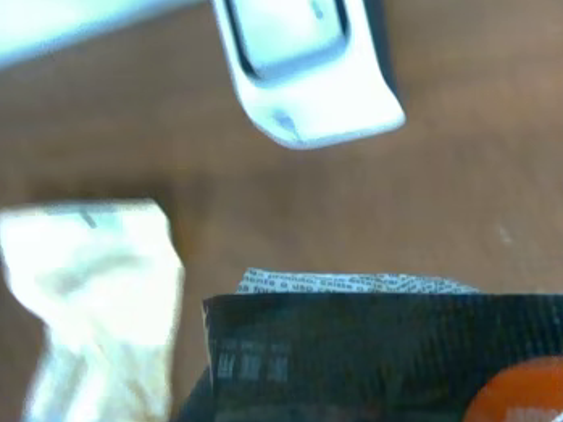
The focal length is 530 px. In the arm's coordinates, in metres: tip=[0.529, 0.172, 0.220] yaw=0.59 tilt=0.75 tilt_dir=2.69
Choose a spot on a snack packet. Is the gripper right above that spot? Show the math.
Snack packet: pixel (362, 377)
Spot straight below the gripper: (513, 305)
Error right in the image ≈ 0.017 m (measured in the arm's xy plane; from this camera angle, the point appears left of the landing spot)
Error up in the image ≈ 0.003 m
Image right, in the arm's axes = (cos(yaw), sin(yaw)) = (cos(0.59), sin(0.59)) = (0.831, 0.556)
Image up, in the arm's axes = (-sin(yaw), cos(yaw)) = (-0.556, 0.831)
Move = error right × image right + error up × image up = 0.017 × (0.831, 0.556) + 0.003 × (-0.556, 0.831) = (0.012, 0.012) m
Goal = tip + move = (0.529, 0.172) + (0.012, 0.012) = (0.541, 0.184) m
Length of the move = √(0.012² + 0.012²) = 0.017 m
Lined up (within 0.02 m)? 0.017 < 0.02, so yes
